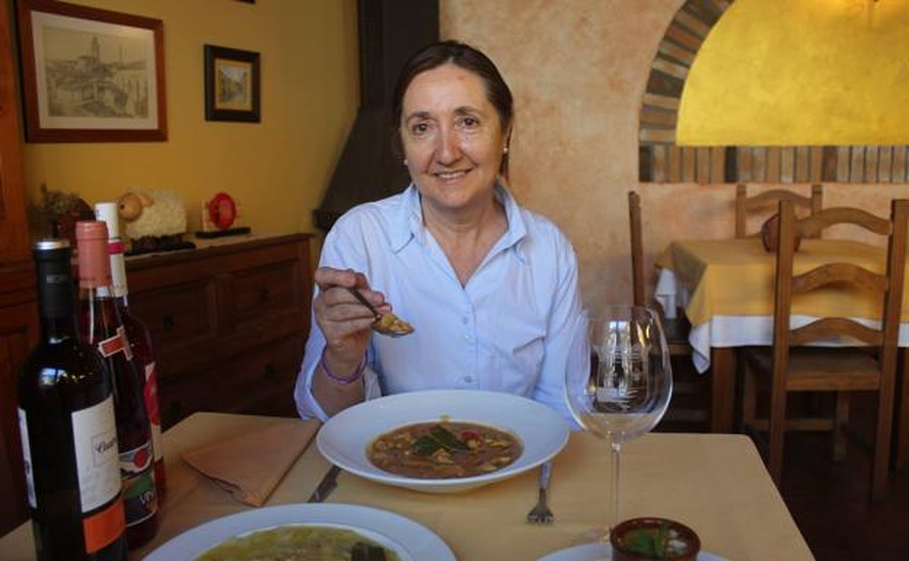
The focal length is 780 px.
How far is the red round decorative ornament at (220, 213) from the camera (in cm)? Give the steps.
Opposite edges: (222, 192), (222, 230)
True size ~ 15.6 cm
Size in the image = 230 - 192 = 38 px
Depth = focal length * true size / size in the image = 780 * 15.6 / 38 = 320.2 cm
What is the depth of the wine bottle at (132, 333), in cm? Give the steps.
Opposite edges: (98, 202), (165, 498)
True size ~ 34.1 cm
Size in the image = sqrt((165 - 98)**2 + (498 - 202)**2) = 303 px
Depth = focal length * true size / size in the image = 780 * 34.1 / 303 = 87.8 cm
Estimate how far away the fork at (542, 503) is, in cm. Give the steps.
Opposite edges: (541, 465), (543, 524)
True size ~ 7.0 cm
Size in the image = sqrt((543 - 541)**2 + (524 - 465)**2) = 59 px
Depth = focal length * true size / size in the image = 780 * 7.0 / 59 = 92.5 cm
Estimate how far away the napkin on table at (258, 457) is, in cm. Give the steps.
Opposite edges: (314, 420), (249, 506)
True size ~ 14.2 cm
Size in the image = sqrt((314 - 249)**2 + (506 - 420)**2) = 108 px
Depth = focal length * true size / size in the image = 780 * 14.2 / 108 = 102.6 cm
